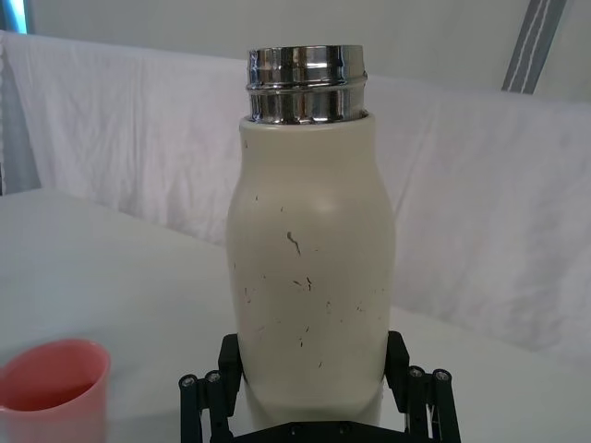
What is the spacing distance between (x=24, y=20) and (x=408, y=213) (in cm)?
129.8

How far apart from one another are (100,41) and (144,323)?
36.15 inches

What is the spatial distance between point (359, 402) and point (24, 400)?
24.4 cm

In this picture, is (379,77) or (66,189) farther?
(66,189)

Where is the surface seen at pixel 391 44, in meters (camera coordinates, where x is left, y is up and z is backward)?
(-0.180, 0.355, -0.701)

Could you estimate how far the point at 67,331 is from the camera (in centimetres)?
40.3

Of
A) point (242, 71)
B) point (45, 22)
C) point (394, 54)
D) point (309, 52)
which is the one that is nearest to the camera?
point (309, 52)

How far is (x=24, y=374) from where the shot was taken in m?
0.254

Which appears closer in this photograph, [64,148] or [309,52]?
[309,52]

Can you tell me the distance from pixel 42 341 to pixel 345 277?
15.86 inches

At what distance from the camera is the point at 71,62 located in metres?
0.753

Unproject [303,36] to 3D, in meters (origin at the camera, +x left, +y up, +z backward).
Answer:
(-0.010, 0.395, -0.747)

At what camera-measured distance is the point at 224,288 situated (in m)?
0.527

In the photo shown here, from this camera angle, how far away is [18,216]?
666mm

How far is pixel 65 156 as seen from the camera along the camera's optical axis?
32.89 inches

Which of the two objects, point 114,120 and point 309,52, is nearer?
point 309,52

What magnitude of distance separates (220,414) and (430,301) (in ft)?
1.629

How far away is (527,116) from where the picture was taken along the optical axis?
1.512 feet

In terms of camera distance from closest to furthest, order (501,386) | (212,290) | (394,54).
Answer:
1. (501,386)
2. (212,290)
3. (394,54)

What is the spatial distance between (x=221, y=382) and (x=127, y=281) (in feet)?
1.374

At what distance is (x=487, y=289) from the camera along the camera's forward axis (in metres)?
0.534

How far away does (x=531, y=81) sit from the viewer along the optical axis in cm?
62.7

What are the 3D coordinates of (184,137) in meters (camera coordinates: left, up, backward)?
(0.218, 0.171, -0.692)
